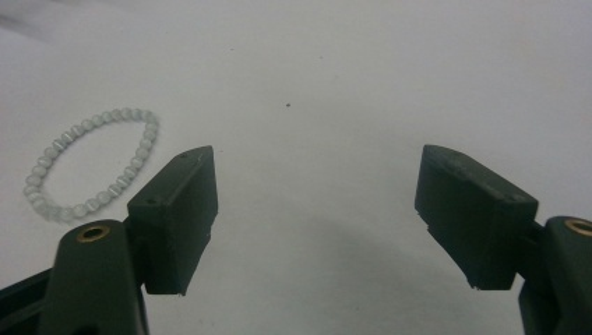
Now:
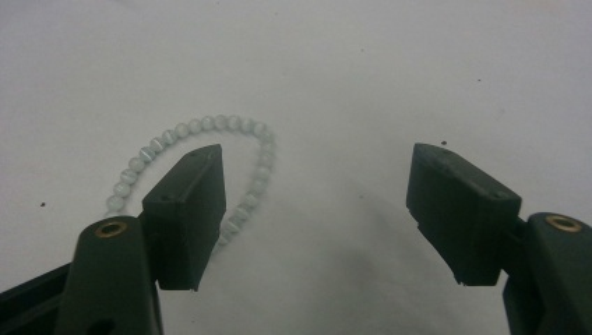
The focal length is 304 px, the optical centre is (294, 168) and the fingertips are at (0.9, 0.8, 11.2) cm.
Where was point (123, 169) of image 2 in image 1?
[39, 156]
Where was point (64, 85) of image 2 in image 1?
out of view
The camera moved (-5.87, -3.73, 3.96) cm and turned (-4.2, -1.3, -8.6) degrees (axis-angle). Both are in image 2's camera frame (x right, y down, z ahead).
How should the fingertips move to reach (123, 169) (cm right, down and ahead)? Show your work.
Match in image 1: (39, 156)
Lens distortion: small
Corrected for the turn = (39, 156) rotated by (4.2, 1.3, 8.6) degrees = (54, 97)
Shift in y = 97 − 169 = -72 px
Pixels from centre = 97 − 168 = -71 px
Depth = (focal length × move down − pixels from centre × move ahead) ÷ shift = (304 × (-3.73) − (-71) × 3.96) ÷ (-72) = (-1133.92 − (-281.16)) ÷ (-72) = -852.76 ÷ (-72) = 11.8 cm
Right of the camera = (x − centre x) × depth ÷ focal length = (123 − 294) × 11.8 ÷ 304 = -6.6 cm
Down from the camera = (y − centre y) × depth ÷ focal length = (169 − 168) × 11.8 ÷ 304 = 0.0 cm
From the fingertips = (right, down, depth) − fingertips = (-6.6, 0.0, 11.8) − (0.9, 0.8, 11.2) = (-7.5, -0.8, 0.6) cm
Between the fingers? no
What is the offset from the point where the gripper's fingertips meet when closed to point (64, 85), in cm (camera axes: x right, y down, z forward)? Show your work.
Match in image 1: out of view, so can't triangulate
Estimated depth ≈ 14.1 cm
Right of the camera = (x − centre x) × depth ÷ focal length = (64 − 294) × 14.1 ÷ 304 = -10.7 cm
Down from the camera = (y − centre y) × depth ÷ focal length = (85 − 168) × 14.1 ÷ 304 = -3.8 cm
From the fingertips = (right, down, depth) − fingertips = (-10.7, -3.8, 14.1) − (0.9, 0.8, 11.2) = (-11.6, -4.6, 2.9) cm
Between the fingers? no
